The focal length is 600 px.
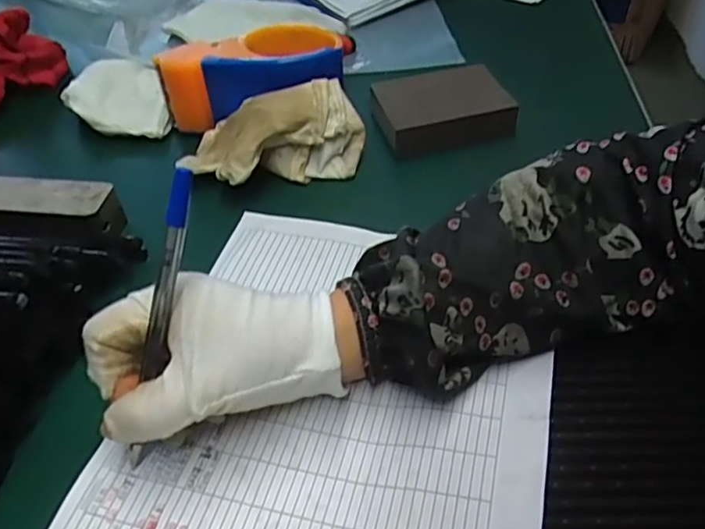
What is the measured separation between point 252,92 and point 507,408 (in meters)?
0.300

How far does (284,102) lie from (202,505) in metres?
0.263

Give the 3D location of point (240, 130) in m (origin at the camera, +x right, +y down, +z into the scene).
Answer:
(-0.076, -0.091, 0.417)

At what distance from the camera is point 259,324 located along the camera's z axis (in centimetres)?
26.4

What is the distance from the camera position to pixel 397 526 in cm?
25.3

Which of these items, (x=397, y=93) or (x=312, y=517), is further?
(x=397, y=93)

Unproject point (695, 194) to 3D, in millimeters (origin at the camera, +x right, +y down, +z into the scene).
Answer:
(155, -32, 263)

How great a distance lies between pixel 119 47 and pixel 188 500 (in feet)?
1.697

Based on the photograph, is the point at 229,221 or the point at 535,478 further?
the point at 229,221

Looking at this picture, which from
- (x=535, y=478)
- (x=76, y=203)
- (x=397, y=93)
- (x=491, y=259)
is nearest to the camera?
(x=535, y=478)

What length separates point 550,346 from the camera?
0.989ft

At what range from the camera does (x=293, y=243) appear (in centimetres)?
39.1

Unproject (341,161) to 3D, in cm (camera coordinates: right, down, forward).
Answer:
(-0.7, -7.3, 43.1)

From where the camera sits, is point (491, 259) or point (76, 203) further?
point (76, 203)

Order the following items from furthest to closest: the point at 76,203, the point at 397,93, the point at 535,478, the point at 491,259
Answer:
the point at 397,93
the point at 76,203
the point at 491,259
the point at 535,478

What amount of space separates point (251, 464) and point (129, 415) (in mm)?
61

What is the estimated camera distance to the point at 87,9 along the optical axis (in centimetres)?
63.0

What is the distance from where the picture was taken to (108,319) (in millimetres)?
265

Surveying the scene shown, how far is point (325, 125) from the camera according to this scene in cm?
42.3

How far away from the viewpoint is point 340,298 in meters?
0.283

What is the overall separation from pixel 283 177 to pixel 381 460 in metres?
0.229

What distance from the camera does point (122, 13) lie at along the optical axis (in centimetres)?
62.8

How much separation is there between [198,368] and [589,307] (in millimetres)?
181
